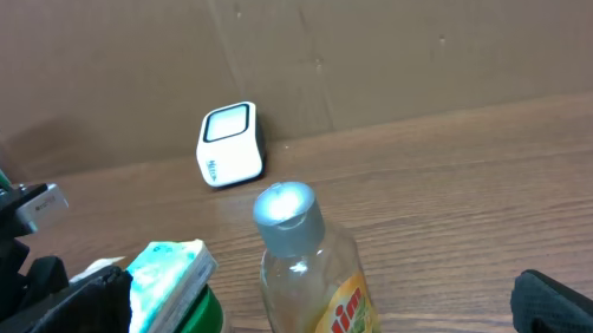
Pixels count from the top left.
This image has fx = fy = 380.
1. Distance, please: fingertips to the bottle at column 315, row 295.
10 cm
